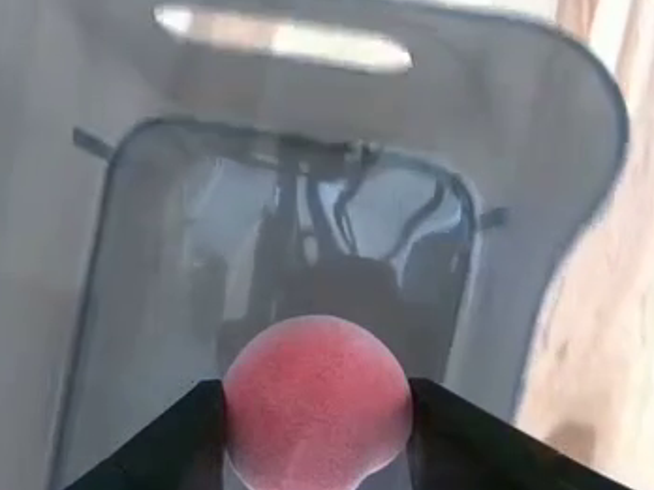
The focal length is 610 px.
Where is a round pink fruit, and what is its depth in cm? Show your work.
Location: (314, 413)
Edges: (237, 474), (385, 345)
Size in the image = √((385 − 237)² + (474 − 345)²) = 196 px
Physical size ≈ 3.4 cm
Distance from the camera = focal length × physical size / size in the image = 610 × 3.4 / 196 = 10.6 cm
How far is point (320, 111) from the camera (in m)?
0.171
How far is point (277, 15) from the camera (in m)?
0.123
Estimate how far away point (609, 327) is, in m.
0.182
